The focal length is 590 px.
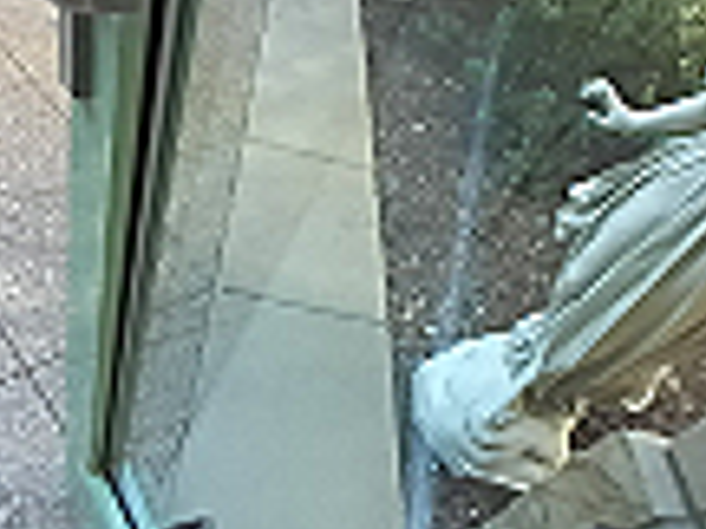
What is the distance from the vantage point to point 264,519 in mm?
1167

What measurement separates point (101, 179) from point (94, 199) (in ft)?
0.139

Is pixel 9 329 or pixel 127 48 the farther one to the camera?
pixel 9 329

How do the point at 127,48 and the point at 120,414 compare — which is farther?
the point at 120,414

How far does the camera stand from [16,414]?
47.68 inches

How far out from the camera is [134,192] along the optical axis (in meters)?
0.600

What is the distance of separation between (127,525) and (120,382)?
0.288 metres

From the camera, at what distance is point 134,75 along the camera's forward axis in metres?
0.520

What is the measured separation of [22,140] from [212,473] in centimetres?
122.5

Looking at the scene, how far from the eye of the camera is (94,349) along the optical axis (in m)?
0.749

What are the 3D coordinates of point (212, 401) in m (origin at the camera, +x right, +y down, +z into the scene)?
(-0.297, 0.291, 1.233)

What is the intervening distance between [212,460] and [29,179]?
103.6cm

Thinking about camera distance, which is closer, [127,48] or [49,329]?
[127,48]

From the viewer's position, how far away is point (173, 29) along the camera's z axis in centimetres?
51.0

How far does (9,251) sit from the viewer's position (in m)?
1.466

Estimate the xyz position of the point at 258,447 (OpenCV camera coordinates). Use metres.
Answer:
(-0.201, 0.389, 1.241)

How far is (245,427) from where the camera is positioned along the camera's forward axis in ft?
4.115

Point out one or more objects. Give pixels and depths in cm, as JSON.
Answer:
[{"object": "pale draped statue", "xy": [656, 271], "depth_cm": 95.1}]
